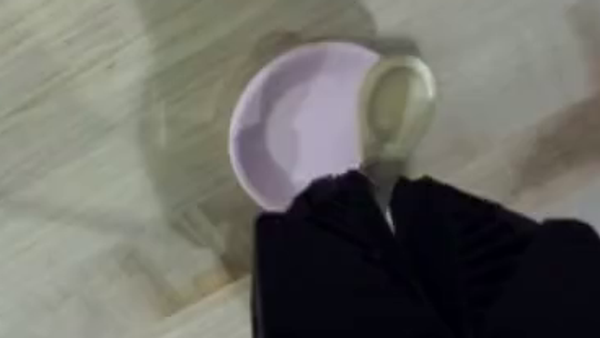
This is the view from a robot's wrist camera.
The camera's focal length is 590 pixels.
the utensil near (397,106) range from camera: 21 centimetres
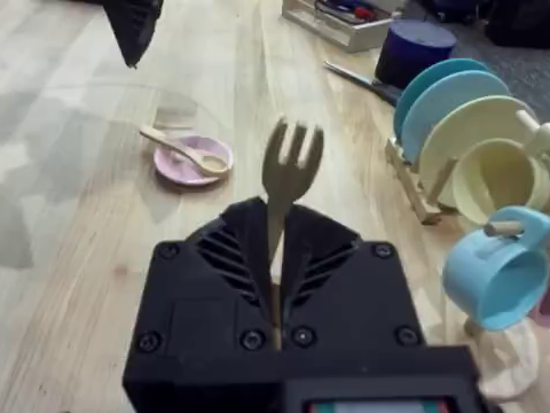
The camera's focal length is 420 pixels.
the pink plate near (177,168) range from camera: 42 centimetres
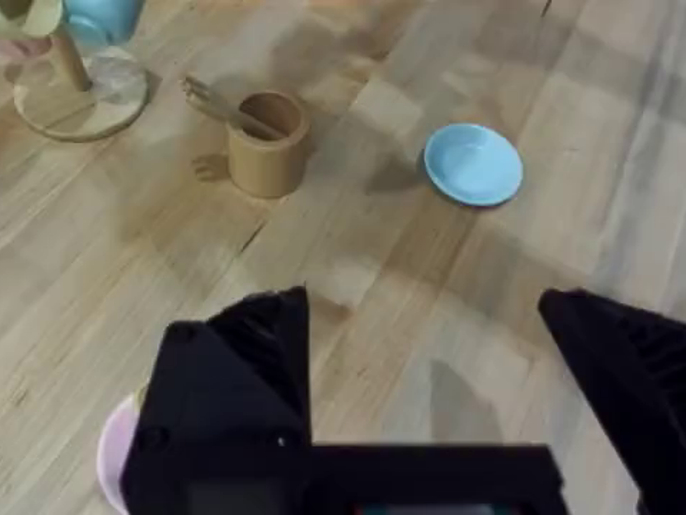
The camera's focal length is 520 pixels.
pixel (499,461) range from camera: 9 centimetres
